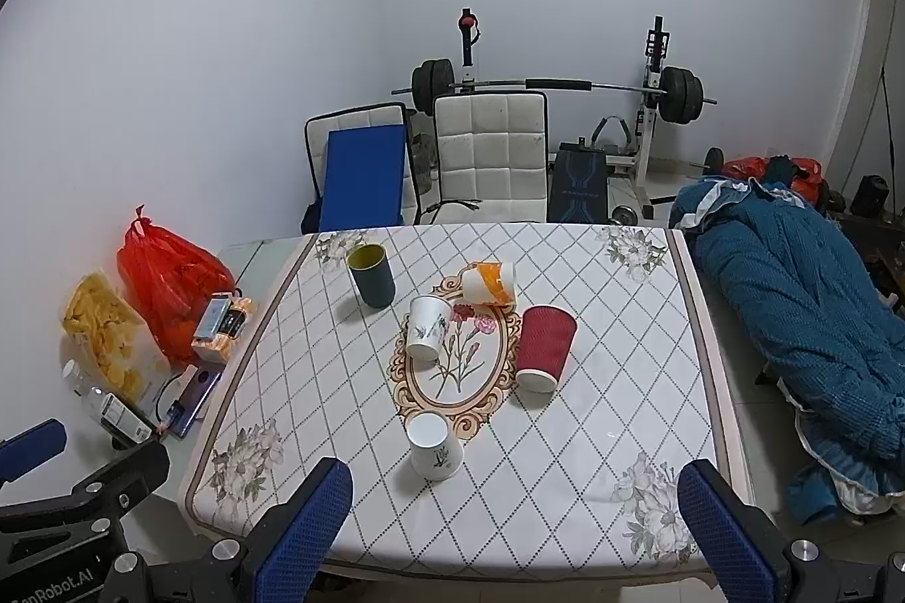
- Which way would a fan aimed from the dark green cup at pixel x=370, y=267 at the red ribbed cup at pixel x=547, y=331 push the air, left or right as seen by the camera?
- Right.
- If the red bag at pixel x=170, y=277 gets towed away from the middle of the image, which side goes last, right or left?
- Right.
